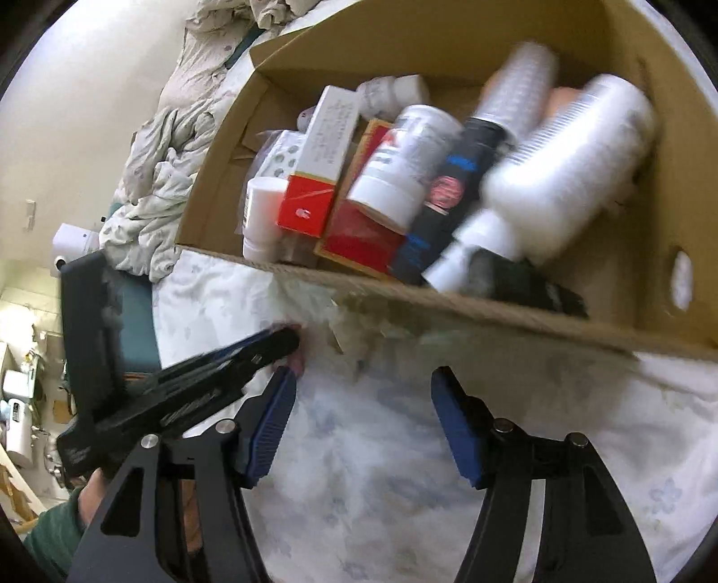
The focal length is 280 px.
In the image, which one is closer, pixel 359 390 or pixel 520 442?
pixel 520 442

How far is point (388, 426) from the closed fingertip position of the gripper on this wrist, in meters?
0.043

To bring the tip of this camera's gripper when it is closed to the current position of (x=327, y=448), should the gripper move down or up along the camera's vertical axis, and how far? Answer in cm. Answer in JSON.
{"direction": "down", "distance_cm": 6.4}

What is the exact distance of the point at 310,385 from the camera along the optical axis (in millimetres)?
185

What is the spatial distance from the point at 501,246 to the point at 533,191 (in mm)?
20

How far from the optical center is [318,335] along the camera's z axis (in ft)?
0.618

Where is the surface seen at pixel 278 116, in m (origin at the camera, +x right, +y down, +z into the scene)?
(-0.075, -0.168, 0.206)

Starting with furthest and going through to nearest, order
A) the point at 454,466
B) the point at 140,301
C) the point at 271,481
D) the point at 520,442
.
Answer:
the point at 140,301
the point at 271,481
the point at 454,466
the point at 520,442

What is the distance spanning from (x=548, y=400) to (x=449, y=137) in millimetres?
121

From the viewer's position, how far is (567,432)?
89 mm

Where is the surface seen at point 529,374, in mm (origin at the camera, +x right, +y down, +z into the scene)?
(78, 35, 107)

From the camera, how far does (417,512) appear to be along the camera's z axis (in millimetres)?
122

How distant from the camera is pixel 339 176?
12.1 centimetres

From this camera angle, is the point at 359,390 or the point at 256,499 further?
the point at 256,499

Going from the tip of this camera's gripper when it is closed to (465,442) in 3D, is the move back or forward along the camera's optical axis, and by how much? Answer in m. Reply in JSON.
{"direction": "back", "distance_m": 0.056}

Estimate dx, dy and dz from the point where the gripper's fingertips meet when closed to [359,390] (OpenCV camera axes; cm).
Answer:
(-0.2, 1.9, 3.3)

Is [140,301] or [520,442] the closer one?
[520,442]

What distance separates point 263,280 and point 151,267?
16.43 inches

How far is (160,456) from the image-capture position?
0.054 m

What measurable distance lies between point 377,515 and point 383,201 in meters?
0.175

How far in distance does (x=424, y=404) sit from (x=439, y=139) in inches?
4.97

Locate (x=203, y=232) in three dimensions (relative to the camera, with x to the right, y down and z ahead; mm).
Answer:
(-122, -51, 185)

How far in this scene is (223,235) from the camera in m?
0.198

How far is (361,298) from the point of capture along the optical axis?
0.169 m

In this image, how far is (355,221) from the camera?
11.9 cm

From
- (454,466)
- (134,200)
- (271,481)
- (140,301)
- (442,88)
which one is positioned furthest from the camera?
(140,301)

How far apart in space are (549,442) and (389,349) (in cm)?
10.4
